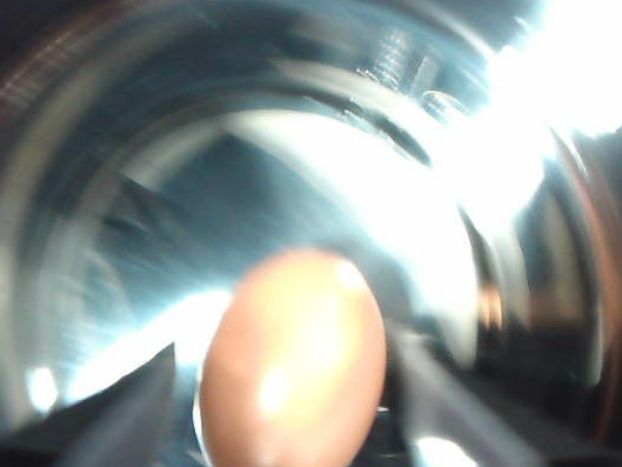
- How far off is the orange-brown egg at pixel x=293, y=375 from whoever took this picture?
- about 12.7 cm
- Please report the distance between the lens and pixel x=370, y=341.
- about 13.9 cm
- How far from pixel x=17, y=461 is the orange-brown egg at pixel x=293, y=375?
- about 7.2 cm
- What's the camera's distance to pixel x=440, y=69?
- about 14.4 cm
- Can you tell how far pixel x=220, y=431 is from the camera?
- about 12.3 cm
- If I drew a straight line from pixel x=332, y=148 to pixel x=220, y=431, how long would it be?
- about 10.3 cm
